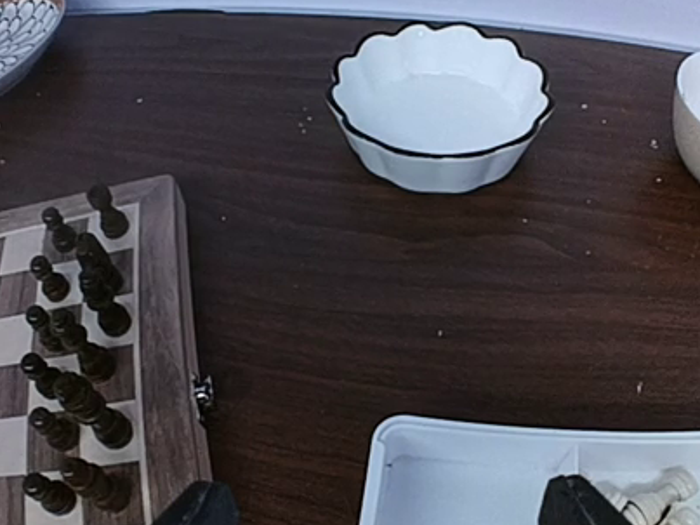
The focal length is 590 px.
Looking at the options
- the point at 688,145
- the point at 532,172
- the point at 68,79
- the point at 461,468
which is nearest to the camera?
the point at 461,468

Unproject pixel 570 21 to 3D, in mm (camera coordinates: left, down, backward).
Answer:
(-200, -215, -477)

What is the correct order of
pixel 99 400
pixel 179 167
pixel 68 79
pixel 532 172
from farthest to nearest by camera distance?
pixel 68 79 > pixel 179 167 > pixel 532 172 > pixel 99 400

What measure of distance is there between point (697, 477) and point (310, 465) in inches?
7.12

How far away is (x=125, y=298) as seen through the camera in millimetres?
295

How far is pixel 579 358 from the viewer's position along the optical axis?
11.15 inches

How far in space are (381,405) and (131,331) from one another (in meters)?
0.13

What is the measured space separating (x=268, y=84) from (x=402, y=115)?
4.48 inches

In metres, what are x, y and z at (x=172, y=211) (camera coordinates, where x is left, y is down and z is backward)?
(0.102, -0.028, -0.329)

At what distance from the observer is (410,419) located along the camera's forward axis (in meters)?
0.23

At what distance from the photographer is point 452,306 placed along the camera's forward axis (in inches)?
12.12

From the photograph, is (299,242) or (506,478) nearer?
(506,478)

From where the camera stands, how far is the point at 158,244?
31.5cm

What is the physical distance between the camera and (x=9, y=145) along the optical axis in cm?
41.8

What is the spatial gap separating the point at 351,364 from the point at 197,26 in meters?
0.36

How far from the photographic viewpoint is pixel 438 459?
255 mm

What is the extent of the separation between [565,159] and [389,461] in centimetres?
23.0

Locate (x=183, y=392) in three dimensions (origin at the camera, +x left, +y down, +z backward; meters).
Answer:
(0.077, 0.061, -0.263)

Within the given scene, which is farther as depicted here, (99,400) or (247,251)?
(247,251)

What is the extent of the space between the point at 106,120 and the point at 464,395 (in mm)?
331

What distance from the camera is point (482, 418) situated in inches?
10.63

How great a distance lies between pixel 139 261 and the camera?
0.31m

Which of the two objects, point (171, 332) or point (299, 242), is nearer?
point (171, 332)
